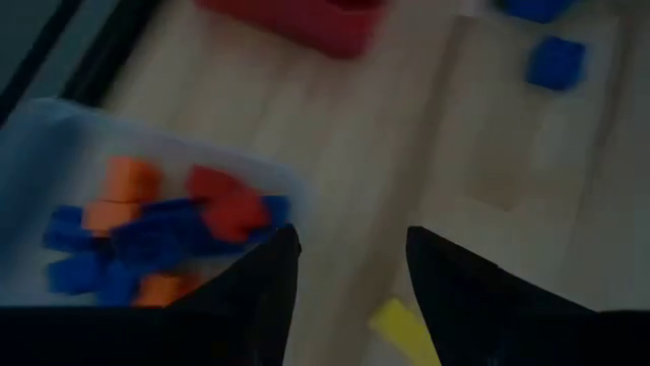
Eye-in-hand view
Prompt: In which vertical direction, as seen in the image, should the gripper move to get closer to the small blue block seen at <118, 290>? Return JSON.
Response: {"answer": "down"}

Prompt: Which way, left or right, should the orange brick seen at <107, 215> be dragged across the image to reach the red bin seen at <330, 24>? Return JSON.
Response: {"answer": "right"}

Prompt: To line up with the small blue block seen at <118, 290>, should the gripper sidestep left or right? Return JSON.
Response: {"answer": "left"}

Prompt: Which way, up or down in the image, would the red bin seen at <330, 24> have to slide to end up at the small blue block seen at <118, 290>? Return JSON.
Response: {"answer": "down"}

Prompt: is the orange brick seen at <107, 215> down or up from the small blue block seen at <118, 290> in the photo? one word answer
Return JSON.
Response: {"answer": "up"}

